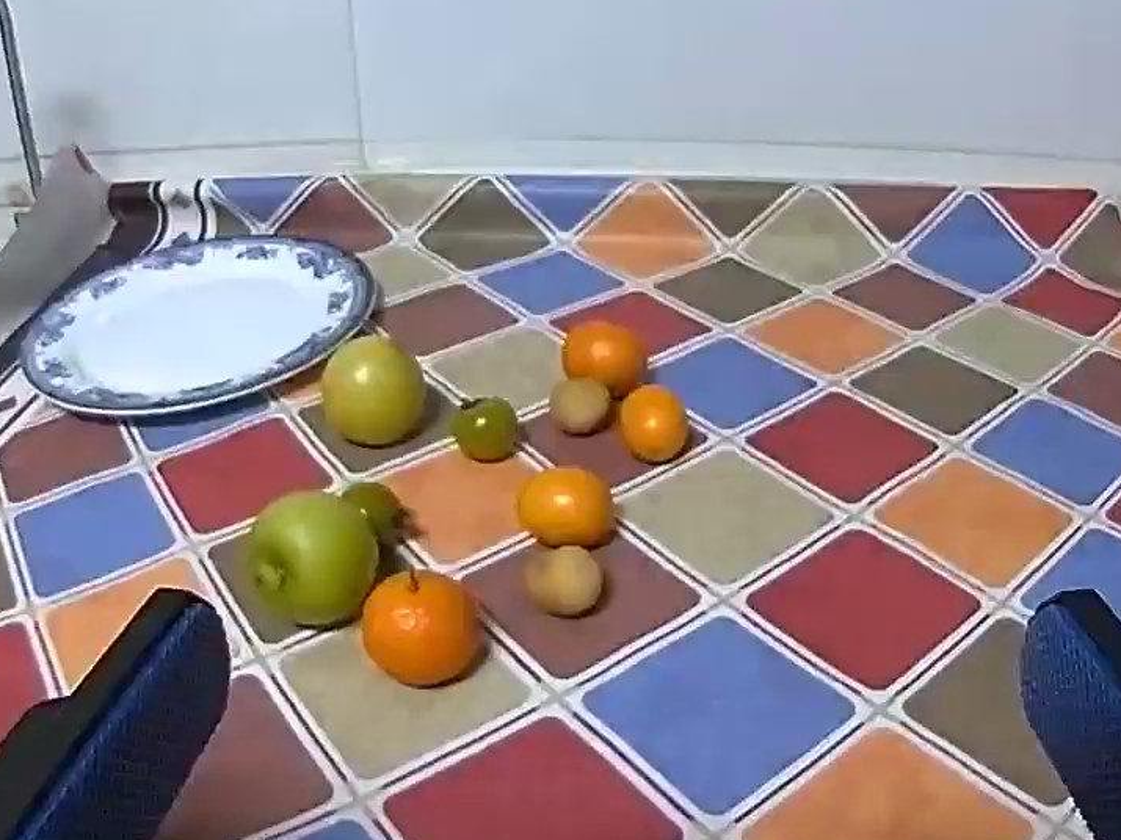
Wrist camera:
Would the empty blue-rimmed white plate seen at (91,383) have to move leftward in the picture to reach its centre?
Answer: no
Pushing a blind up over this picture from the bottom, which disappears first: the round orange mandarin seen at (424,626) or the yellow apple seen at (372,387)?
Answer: the round orange mandarin
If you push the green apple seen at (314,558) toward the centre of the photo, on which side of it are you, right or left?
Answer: left
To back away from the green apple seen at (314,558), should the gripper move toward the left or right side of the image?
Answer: right
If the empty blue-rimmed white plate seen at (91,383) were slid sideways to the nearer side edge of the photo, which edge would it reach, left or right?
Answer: left
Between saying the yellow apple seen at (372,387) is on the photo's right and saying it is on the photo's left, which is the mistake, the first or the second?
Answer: the first
